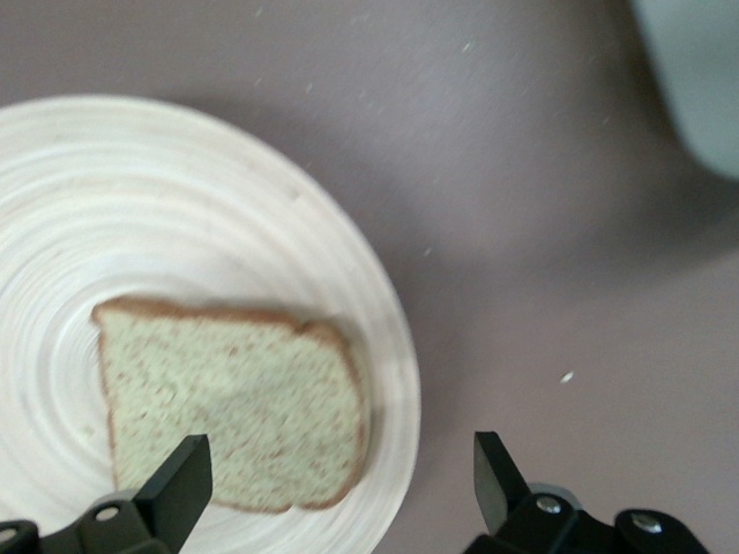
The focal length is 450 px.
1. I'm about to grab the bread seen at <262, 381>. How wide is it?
137 mm
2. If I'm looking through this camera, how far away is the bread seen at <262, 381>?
226 mm
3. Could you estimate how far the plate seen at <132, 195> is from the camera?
215 mm
